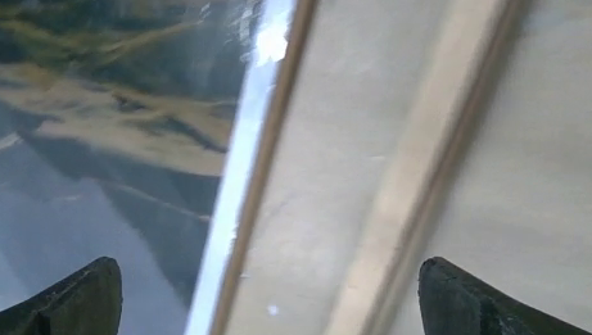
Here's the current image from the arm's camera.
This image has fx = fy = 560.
What's the length of the vector from pixel (44, 172) to pixel (4, 333)?
(A) 228mm
(B) 454mm
Answer: (A)
Along the viewing direction, how far away is pixel (509, 225)?
(A) 93mm
(B) 204mm
(C) 445mm
Answer: (B)
If I'm looking through this camera, how far away is pixel (243, 199)?
(A) 160mm
(B) 248mm
Answer: (B)
At what distance from the camera does pixel (307, 309) appear?
(A) 468mm
(B) 244mm
Answer: (B)
If you stretched a string from pixel (243, 199) straight to pixel (307, 309), how long would it be?
(A) 57mm
(B) 157mm
(C) 34mm
(D) 94mm
Answer: (A)
How much distance separates the camera from pixel (573, 252)?
(A) 196mm
(B) 705mm
(C) 372mm
(D) 1337mm
Answer: (A)
How long would a straight line from pixel (573, 252) to pixel (509, 225) be, in millimeters? Roughly is fine.
Answer: 23mm
Tell me the distance from the camera to pixel (4, 333).
(A) 34mm
(B) 55mm
(C) 88mm
Answer: (C)
